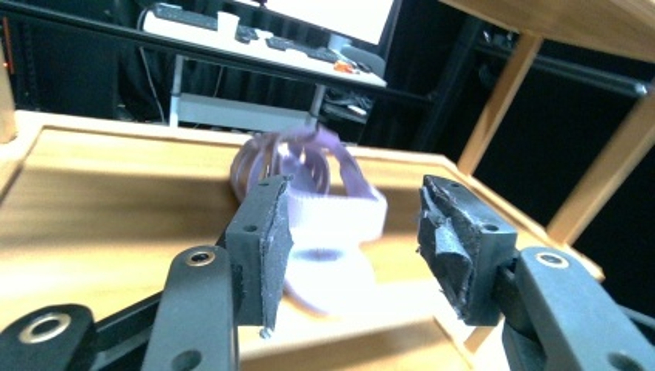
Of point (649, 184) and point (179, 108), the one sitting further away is point (179, 108).
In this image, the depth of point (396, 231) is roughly 27.8 cm.
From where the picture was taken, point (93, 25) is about 100.5 cm away.
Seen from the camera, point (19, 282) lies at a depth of 14.5 cm.
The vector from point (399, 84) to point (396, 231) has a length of 132.6 cm.
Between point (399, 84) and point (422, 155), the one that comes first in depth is point (422, 155).
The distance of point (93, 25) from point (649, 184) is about 162.2 cm.
